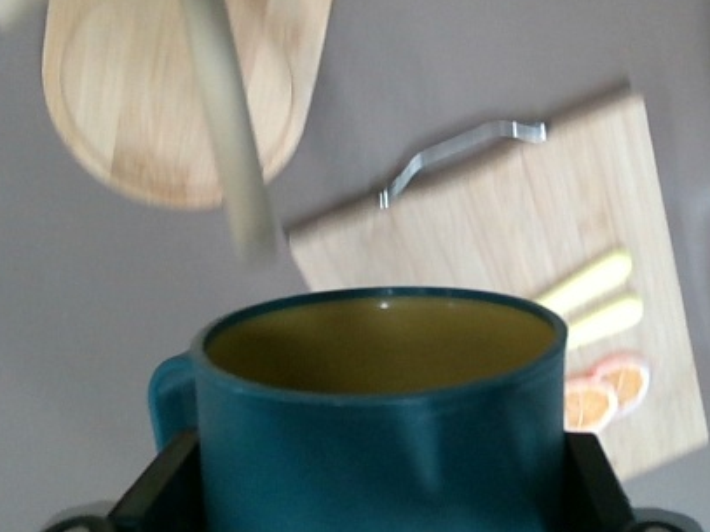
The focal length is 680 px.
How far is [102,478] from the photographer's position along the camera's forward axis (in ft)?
1.673

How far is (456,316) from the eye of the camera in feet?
0.556

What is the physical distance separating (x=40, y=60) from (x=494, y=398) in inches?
13.44

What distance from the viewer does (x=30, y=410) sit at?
474 millimetres

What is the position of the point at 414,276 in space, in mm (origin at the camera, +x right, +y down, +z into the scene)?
(39, 7, 442)

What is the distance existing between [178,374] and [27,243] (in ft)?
0.986

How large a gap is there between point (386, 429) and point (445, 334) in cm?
6.3

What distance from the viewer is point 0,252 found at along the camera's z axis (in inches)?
16.44

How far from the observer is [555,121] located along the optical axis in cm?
41.3

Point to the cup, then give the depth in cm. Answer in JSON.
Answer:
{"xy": [382, 477], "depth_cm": 11.3}

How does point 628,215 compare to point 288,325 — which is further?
point 628,215

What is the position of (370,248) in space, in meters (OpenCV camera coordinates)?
(0.011, -0.011, 0.429)

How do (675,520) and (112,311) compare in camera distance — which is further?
(112,311)

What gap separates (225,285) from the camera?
0.447 metres

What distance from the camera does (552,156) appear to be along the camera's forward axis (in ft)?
1.351

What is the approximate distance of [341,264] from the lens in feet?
1.415

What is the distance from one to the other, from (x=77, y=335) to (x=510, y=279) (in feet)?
0.923

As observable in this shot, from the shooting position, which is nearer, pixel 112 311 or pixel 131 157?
pixel 131 157
